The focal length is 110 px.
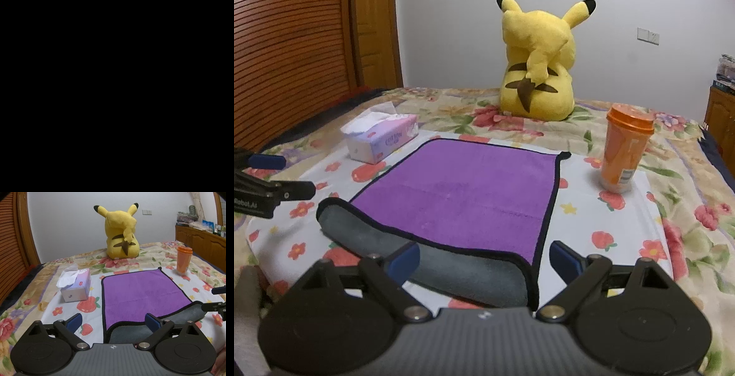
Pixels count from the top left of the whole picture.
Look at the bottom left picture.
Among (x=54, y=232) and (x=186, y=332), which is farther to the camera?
(x=54, y=232)

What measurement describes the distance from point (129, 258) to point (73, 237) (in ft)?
4.036

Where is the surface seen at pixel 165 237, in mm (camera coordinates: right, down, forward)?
(944, -961, 1589)

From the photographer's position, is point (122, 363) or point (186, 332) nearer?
point (122, 363)

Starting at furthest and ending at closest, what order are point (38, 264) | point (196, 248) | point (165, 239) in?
point (165, 239)
point (196, 248)
point (38, 264)

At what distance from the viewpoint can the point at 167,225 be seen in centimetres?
145.2

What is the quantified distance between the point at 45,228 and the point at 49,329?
1886mm

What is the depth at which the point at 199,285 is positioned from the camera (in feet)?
1.150

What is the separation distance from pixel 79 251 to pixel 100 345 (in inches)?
68.95

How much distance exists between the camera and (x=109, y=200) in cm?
115.7

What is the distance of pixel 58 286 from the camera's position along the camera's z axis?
1.033ft

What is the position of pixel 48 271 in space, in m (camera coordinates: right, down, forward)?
(-0.468, -0.135, 0.633)

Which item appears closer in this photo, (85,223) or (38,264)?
(38,264)

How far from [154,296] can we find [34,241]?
200.0 centimetres

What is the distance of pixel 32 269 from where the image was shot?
0.627 m

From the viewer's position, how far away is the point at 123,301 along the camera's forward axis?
32.9 cm

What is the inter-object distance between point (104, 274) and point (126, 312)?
26.6 centimetres

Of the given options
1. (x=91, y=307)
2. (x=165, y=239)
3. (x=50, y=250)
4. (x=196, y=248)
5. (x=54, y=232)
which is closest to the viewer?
(x=91, y=307)

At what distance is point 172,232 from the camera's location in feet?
5.028

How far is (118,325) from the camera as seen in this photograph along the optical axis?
0.209 meters

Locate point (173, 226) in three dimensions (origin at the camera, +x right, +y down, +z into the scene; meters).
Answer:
(1.090, -1.173, 1.460)

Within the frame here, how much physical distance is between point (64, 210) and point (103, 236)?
2.587ft

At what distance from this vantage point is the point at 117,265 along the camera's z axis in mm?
619
